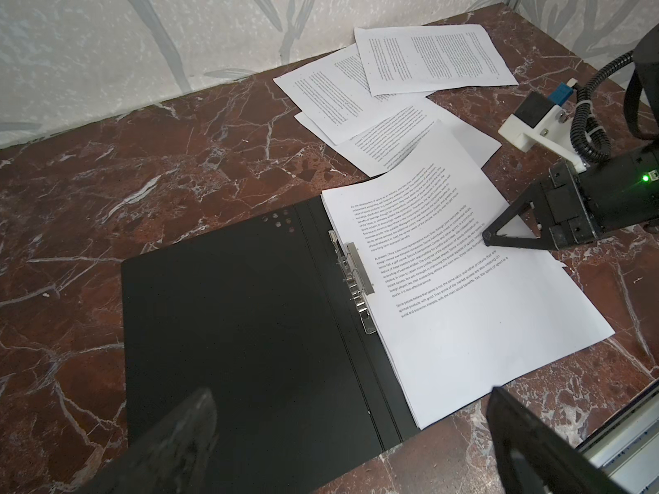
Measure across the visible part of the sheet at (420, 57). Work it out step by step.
Physical size: about 29.2 cm
Opposite edges: (362, 61), (497, 52)
Apparent size = sqrt((497 - 362)^2 + (61 - 52)^2) = 135 px
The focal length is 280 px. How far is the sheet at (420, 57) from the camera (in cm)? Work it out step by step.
Depth = focal length * physical size / apparent size = 280 * 29.2 / 135 = 60.6 cm
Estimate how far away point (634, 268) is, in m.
0.372
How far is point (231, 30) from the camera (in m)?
0.506
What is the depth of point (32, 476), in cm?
26.5
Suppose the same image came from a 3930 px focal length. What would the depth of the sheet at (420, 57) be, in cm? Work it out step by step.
Depth = focal length * physical size / apparent size = 3930 * 29.2 / 135 = 850.0 cm
